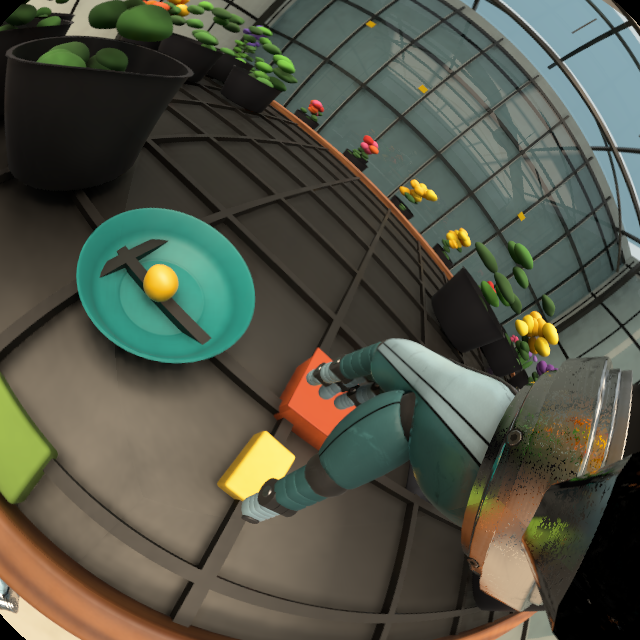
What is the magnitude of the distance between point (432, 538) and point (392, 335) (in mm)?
488

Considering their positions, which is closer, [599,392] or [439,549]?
[599,392]

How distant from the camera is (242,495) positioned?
0.20 metres

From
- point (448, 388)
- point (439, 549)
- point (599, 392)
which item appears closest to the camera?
point (599, 392)

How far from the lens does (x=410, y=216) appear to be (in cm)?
204.6

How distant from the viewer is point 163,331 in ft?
0.87

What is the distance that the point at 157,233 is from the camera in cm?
29.8

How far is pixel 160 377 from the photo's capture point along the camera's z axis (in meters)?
0.24

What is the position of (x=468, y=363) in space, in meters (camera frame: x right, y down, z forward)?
(0.664, 0.195, 1.032)

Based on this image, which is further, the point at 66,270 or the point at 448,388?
the point at 66,270

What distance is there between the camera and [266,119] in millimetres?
1029

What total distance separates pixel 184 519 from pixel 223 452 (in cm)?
8.8

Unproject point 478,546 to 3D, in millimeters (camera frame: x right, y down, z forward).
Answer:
(32, 45, 31)

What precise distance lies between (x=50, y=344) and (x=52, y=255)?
0.12 metres

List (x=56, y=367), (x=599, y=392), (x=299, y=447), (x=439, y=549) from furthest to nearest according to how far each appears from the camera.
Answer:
(x=439, y=549) > (x=299, y=447) > (x=56, y=367) > (x=599, y=392)

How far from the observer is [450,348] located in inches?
36.15

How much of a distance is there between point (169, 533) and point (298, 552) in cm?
15.0

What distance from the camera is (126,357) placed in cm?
22.4

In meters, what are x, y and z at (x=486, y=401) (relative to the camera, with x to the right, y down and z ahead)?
(0.042, 0.021, 0.055)

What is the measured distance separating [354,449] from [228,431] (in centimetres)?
23.6

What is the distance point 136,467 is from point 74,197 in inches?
14.37

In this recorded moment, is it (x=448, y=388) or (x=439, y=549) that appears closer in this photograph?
(x=448, y=388)

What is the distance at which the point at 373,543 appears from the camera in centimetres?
28.3
